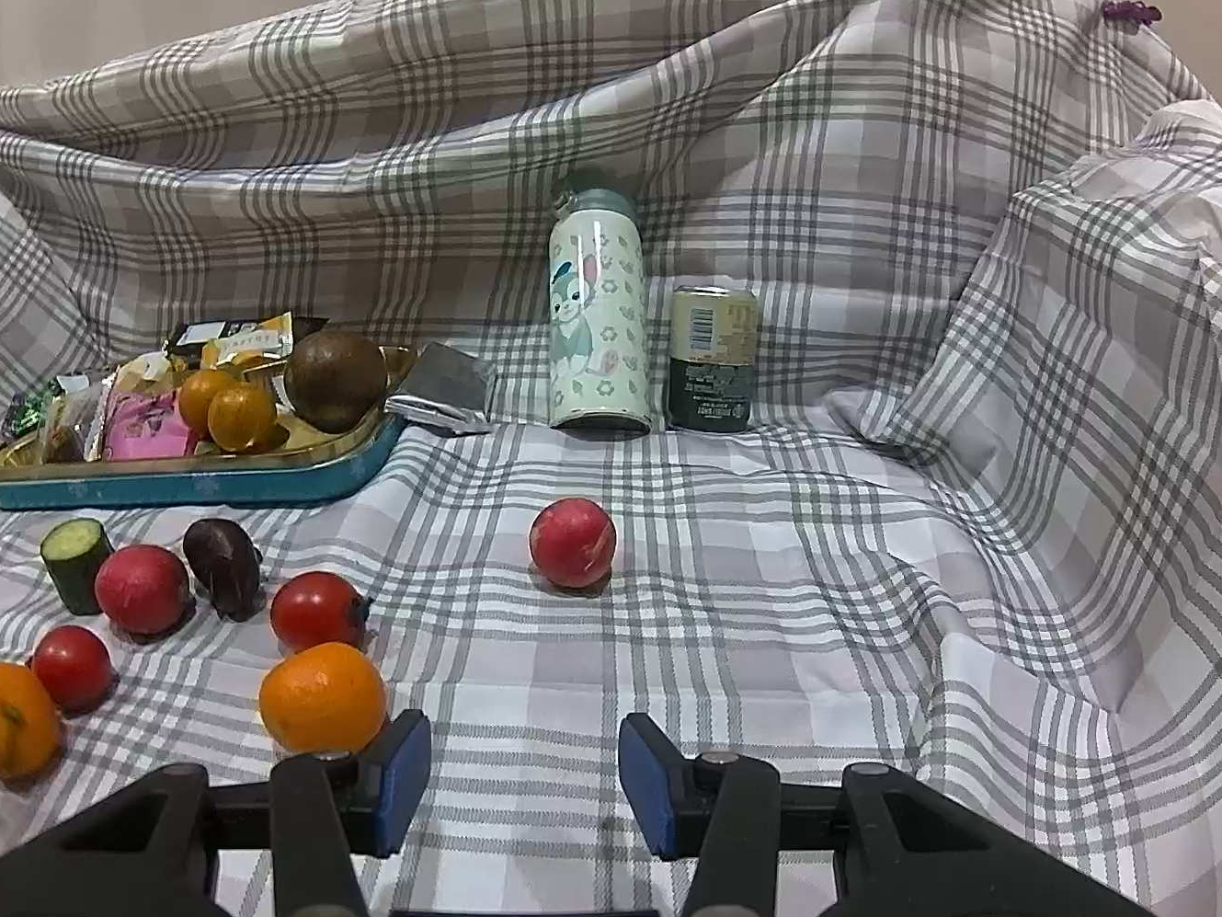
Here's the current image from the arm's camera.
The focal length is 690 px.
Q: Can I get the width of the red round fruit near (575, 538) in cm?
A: 3.5
